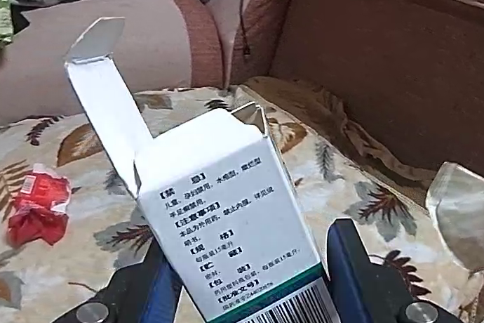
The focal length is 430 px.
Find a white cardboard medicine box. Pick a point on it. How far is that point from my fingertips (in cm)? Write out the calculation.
Where the fingertips would meet: at (257, 231), depth: about 13.1 cm
White cardboard medicine box: at (211, 188), depth: about 9.9 cm
Forward = object depth - fingertip depth = 9.9 - 13.1 = -3.2 cm
Right of the fingertips: about -1.1 cm
Down from the fingertips: about -1.9 cm
Total distance = sqrt(forward^2 + right^2 + down^2) = sqrt((-3.2)^2 + (-1.1)^2 + (-1.9)^2) = 3.9 cm
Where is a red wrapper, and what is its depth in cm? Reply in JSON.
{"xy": [40, 213], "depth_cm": 51.0}
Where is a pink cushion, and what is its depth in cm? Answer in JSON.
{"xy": [168, 45], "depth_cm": 98.3}
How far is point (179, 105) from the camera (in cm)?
93.1
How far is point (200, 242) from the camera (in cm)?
9.9
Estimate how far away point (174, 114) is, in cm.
89.0
